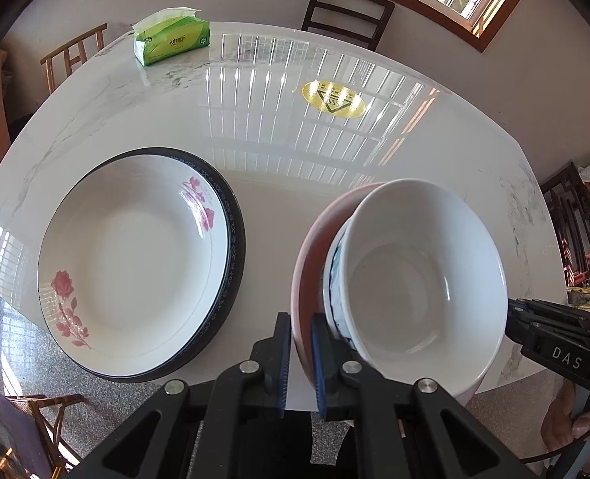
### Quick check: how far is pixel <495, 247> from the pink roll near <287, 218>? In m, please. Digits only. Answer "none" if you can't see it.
none

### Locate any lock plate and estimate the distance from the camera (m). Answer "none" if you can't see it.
none

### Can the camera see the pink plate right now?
Yes.

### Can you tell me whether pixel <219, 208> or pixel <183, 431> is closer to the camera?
pixel <183, 431>

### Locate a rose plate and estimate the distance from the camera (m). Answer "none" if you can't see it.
<129, 262>, 0.161 m

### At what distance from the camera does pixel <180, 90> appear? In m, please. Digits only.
0.268

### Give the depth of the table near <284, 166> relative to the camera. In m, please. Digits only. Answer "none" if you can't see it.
0.240

